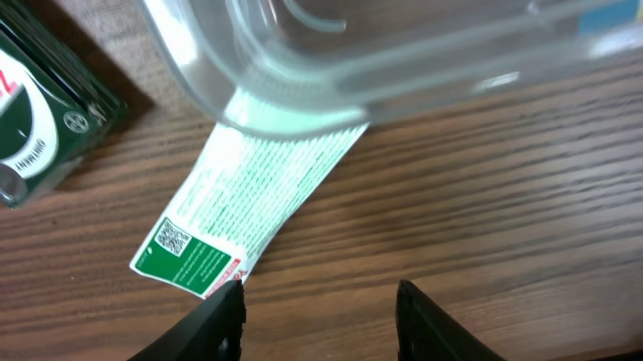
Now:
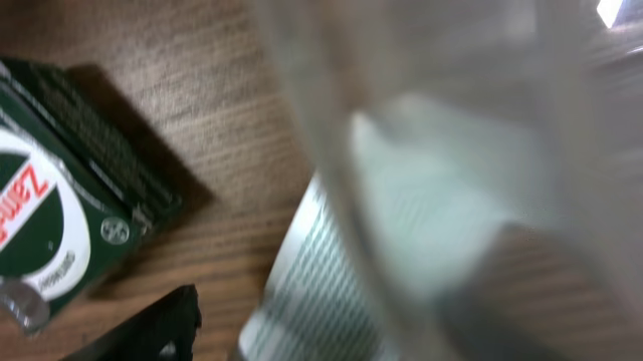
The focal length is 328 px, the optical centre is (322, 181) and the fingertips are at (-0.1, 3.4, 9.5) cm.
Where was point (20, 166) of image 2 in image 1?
out of view
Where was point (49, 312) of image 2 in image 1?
[27, 188]
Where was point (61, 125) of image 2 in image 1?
[20, 36]
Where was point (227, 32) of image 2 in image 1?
out of view
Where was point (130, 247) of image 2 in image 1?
[88, 138]
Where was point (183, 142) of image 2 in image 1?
[126, 58]
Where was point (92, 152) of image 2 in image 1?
[50, 59]
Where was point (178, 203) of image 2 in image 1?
[125, 107]
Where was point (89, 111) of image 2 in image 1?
[40, 26]
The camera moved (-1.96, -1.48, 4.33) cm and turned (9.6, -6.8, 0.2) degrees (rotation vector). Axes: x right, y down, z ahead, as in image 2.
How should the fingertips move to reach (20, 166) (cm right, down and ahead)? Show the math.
Same point in image 1: out of view, so can't triangulate
Depth by eye: about 8.8 cm
Right of the camera = (x - centre x) * depth / focal length = (20 - 322) * 8.8 / 328 = -8.1 cm
Down from the camera = (y - centre y) * depth / focal length = (166 - 181) * 8.8 / 328 = -0.4 cm
From the fingertips = (right, down, depth) - fingertips = (-8.1, -0.4, 8.8) - (-0.1, 3.4, 9.5) = (-8.0, -3.8, -0.7) cm
Between the fingers? no
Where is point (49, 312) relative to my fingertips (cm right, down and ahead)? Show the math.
Same point in image 1: (27, 188)
Lens distortion: small
Without the rotation = (27, 188) rotated by (-9.6, 6.8, -0.2) degrees = (87, 241)
Disparity in y = 241 - 312 = -71 px
Pixels from centre = 241 - 181 = 60 px
Depth = (focal length * move down - pixels from centre * move ahead) / disparity = (328 * (-1.48) - 60 * 4.33) / (-71) = (-485.44 - 259.8) / (-71) = -745.24 / (-71) = 10.5 cm
Right of the camera: about -8.9 cm
Down from the camera: about 4.3 cm
From the fingertips = (right, down, depth) - fingertips = (-8.9, 4.3, 10.5) - (-0.1, 3.4, 9.5) = (-8.8, 0.9, 1.0) cm
Between the fingers? no
